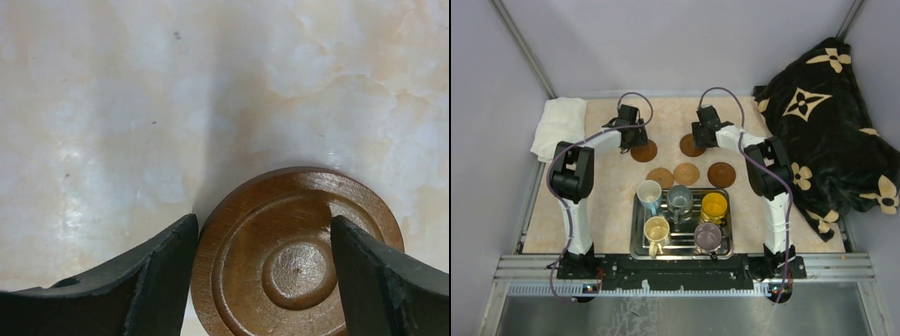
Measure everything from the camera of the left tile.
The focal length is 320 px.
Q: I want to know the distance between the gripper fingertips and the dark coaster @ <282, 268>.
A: Something like 25 mm.
